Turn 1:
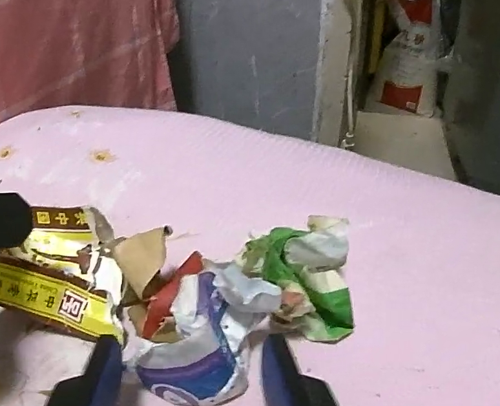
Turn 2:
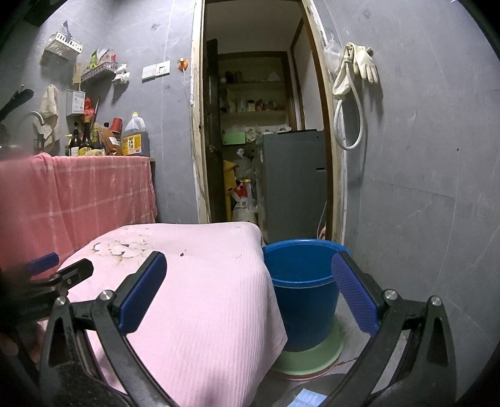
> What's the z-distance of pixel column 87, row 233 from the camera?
41.0 cm
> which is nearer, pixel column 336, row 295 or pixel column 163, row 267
pixel column 163, row 267
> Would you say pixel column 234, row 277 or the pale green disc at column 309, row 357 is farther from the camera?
the pale green disc at column 309, row 357
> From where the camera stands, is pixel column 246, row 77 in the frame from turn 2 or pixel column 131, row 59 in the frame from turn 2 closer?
pixel column 131, row 59 in the frame from turn 2
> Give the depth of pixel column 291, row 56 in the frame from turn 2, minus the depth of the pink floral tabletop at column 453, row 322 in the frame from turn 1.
167.5 cm
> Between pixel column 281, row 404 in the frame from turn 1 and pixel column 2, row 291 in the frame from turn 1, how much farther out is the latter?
2.7 cm
